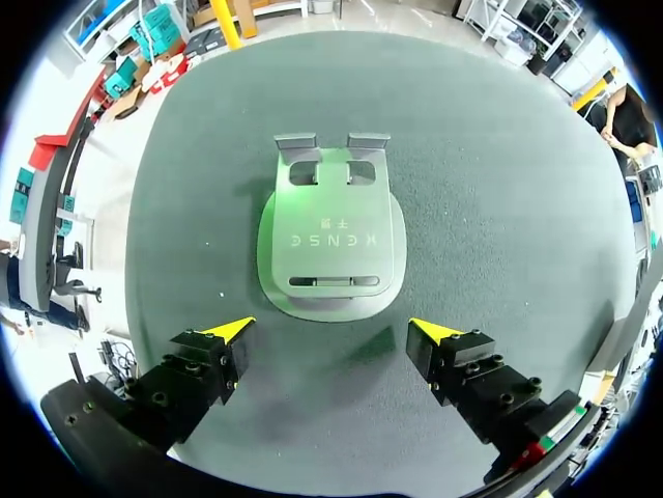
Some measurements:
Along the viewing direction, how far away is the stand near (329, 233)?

10.3 centimeters

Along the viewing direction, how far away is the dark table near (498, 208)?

12.6 centimeters

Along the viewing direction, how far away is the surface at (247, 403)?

10.7 centimeters

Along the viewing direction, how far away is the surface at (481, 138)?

13.4 centimeters

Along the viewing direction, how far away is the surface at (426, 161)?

13.0 centimeters

